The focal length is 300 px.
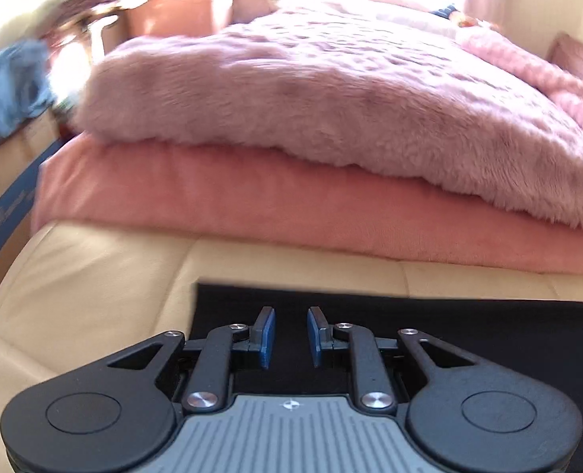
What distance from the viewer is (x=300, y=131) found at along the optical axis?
0.265 metres

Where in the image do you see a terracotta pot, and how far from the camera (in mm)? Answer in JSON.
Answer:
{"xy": [173, 8], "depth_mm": 1229}

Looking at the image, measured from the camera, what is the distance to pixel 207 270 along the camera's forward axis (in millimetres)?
260

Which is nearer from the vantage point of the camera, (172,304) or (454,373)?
(454,373)

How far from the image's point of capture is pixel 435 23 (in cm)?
149.7

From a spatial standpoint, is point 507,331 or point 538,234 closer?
point 507,331

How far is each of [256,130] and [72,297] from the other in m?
0.245

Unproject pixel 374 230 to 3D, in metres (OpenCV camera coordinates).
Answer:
(0.078, -0.006, 0.272)

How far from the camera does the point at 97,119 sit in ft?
0.892

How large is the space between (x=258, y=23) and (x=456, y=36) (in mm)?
1377

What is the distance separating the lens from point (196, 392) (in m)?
0.061

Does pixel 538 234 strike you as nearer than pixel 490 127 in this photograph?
No

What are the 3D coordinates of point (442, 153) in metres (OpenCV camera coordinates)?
(0.149, -0.083, 0.257)

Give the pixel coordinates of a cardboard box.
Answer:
(2, 199)

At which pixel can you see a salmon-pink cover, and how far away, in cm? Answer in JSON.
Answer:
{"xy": [209, 199], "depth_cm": 27.7}

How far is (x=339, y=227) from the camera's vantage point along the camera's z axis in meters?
0.272

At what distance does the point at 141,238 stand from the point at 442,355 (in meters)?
0.291

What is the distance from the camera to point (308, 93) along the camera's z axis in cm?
24.8

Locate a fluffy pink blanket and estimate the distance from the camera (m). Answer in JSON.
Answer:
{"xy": [309, 96], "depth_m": 0.249}

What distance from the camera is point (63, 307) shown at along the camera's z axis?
8.54 inches

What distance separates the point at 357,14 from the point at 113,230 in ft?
6.703
